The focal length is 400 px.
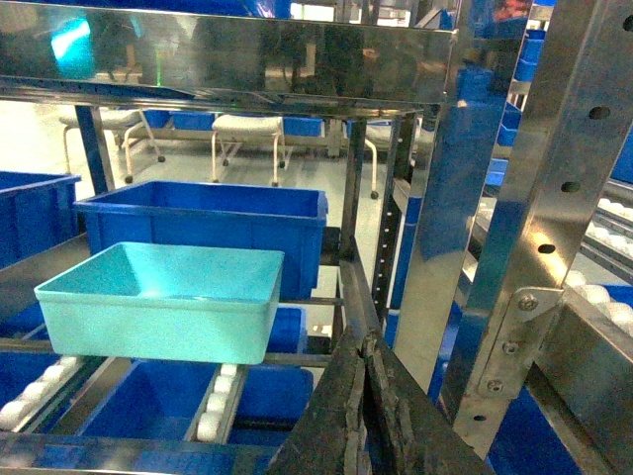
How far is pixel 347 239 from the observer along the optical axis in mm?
1006

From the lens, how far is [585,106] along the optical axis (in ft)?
0.783

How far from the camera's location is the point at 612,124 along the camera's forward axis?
24.4 cm

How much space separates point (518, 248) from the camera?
28.6 centimetres

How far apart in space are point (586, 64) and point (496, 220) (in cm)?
11.9

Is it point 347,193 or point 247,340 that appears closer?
point 247,340

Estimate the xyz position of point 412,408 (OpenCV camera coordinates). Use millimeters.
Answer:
(16, 30, 72)

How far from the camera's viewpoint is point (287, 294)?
2.591 feet

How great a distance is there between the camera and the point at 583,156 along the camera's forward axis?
0.253 metres

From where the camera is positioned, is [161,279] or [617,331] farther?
[161,279]

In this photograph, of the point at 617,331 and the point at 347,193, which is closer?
the point at 617,331

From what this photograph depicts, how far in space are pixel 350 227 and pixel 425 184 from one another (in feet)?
2.495

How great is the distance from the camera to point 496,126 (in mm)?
246

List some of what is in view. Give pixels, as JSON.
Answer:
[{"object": "turquoise bin", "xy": [163, 302]}]

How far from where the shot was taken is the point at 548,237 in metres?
0.282

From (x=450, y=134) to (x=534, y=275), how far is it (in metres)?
0.136

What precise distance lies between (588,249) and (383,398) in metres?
0.658

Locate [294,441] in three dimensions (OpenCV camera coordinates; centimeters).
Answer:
(-0.5, 3.2, 6.4)
